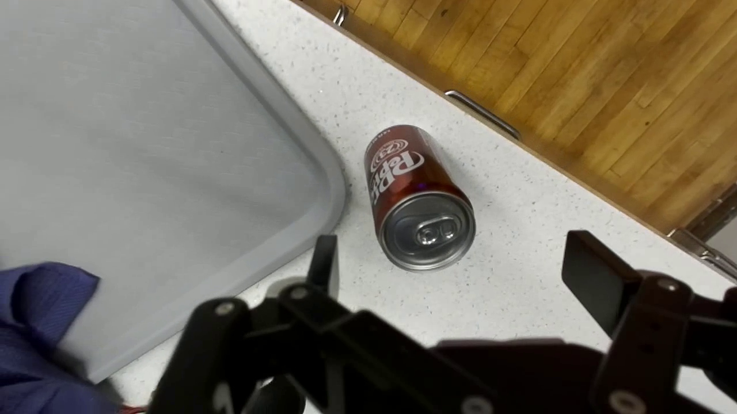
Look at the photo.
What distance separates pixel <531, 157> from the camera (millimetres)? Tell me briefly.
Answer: The estimated depth of pixel <531, 157> from the camera is 331mm.
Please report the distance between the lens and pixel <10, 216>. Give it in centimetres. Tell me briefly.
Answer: From the viewpoint of this photo, pixel <10, 216> is 32.3cm away.
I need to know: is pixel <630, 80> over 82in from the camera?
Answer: No
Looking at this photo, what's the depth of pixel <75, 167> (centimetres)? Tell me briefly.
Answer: In this image, the depth of pixel <75, 167> is roughly 30.8cm.
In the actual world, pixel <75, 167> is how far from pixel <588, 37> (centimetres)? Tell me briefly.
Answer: A string stretched from pixel <75, 167> to pixel <588, 37> would measure 112.5cm.
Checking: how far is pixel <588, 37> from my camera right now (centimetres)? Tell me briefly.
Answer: The camera is separated from pixel <588, 37> by 104.5cm.
